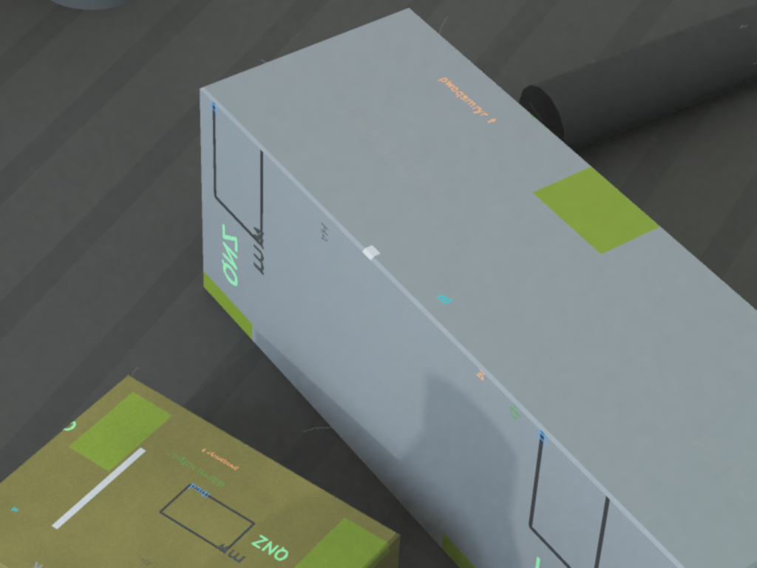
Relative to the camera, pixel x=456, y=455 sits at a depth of 56.0 centimetres.
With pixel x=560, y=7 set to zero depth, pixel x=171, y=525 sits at -21.5 centimetres.
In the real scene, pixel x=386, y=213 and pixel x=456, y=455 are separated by 6.5 centimetres, point to point.
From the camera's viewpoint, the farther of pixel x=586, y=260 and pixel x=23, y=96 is pixel x=23, y=96.
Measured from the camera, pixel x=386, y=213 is 57.1 centimetres away.
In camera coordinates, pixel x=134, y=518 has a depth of 55.5 centimetres.
